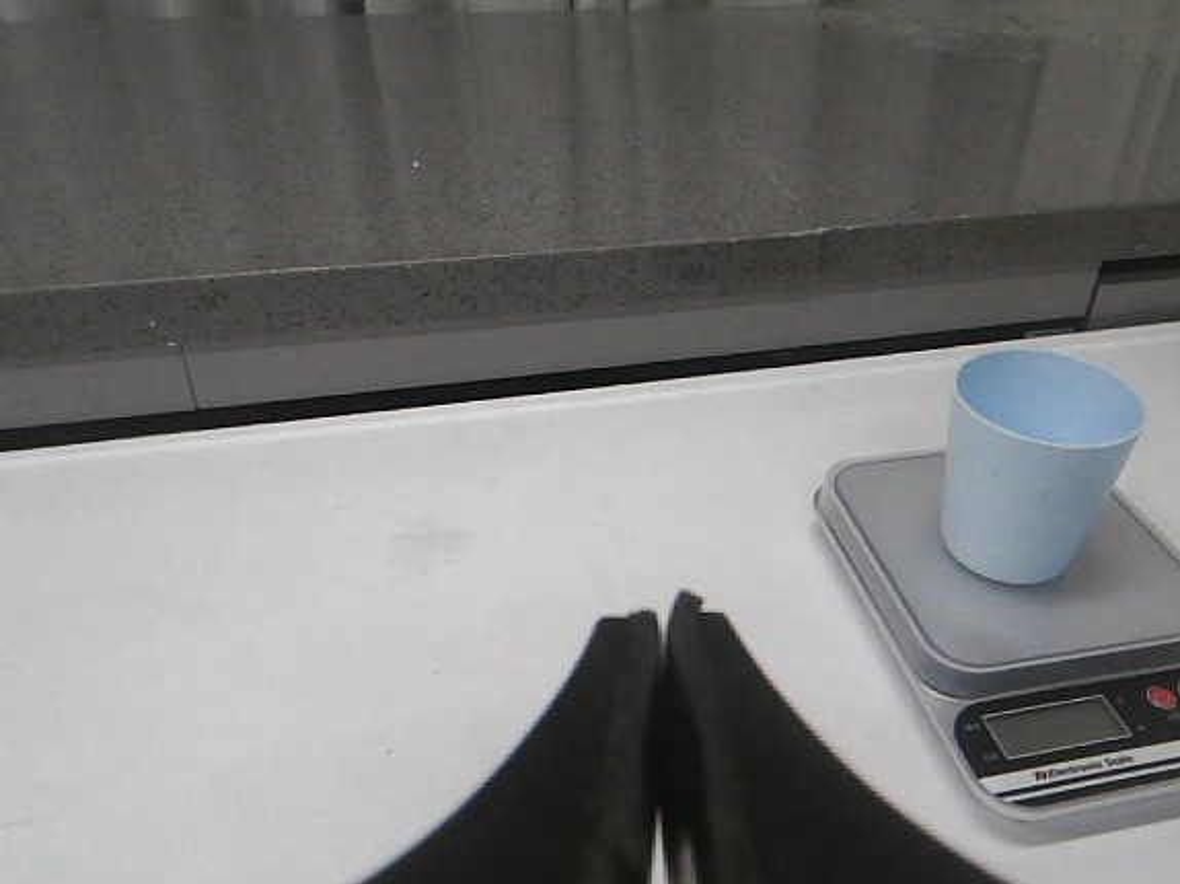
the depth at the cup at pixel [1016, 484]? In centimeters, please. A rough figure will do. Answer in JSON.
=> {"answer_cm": 40}
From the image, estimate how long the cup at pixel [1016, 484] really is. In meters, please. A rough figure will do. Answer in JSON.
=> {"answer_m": 0.10}
